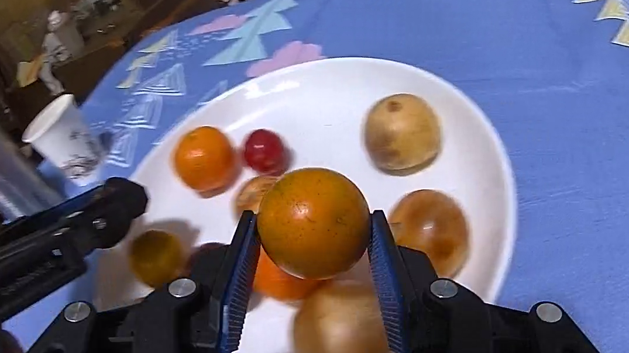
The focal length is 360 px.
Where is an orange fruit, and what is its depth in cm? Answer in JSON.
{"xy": [313, 220], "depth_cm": 10.7}
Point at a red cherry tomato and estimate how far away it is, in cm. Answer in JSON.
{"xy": [265, 154], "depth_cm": 22.7}
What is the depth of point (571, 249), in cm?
14.4
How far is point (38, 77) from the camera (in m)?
1.14
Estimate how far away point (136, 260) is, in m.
0.19
